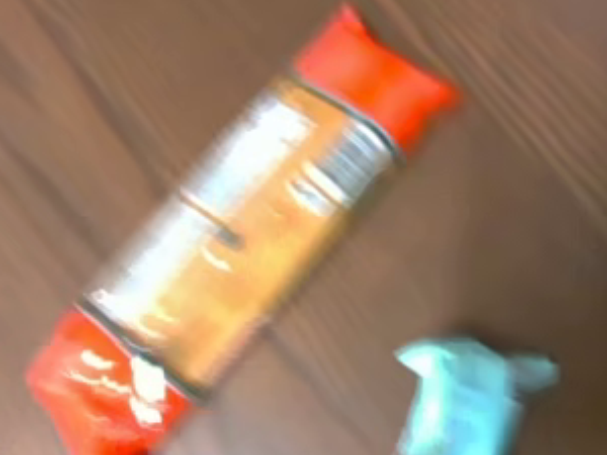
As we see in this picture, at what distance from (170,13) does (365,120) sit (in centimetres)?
17.4

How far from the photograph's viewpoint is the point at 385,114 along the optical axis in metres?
0.384

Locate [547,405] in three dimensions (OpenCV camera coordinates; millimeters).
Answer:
(132, 97, 350)

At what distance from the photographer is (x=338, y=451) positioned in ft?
1.152

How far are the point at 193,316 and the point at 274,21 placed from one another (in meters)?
0.217

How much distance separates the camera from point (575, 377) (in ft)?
1.161

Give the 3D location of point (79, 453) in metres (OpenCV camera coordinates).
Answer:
(-0.124, 0.125, 0.359)

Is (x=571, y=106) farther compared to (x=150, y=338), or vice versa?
(x=571, y=106)

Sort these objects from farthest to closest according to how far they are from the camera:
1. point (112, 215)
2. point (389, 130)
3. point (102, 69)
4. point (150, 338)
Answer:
point (102, 69) > point (112, 215) > point (389, 130) > point (150, 338)

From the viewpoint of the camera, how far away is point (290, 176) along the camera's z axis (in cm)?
37.3

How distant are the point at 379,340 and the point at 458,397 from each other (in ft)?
0.224

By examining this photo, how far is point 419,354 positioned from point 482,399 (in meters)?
0.039

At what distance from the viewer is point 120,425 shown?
1.094ft

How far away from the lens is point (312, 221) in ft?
1.213

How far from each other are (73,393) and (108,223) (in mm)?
115

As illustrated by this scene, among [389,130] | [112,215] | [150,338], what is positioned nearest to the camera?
[150,338]

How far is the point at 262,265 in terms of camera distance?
36.2cm

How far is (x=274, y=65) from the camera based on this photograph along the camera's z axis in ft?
1.445

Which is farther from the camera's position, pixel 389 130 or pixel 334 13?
pixel 334 13

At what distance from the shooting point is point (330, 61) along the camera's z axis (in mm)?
401

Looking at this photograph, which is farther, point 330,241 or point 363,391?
point 330,241

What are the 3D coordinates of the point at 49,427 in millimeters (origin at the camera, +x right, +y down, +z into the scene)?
(-144, 114, 369)

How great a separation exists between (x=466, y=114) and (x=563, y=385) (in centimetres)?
17.4
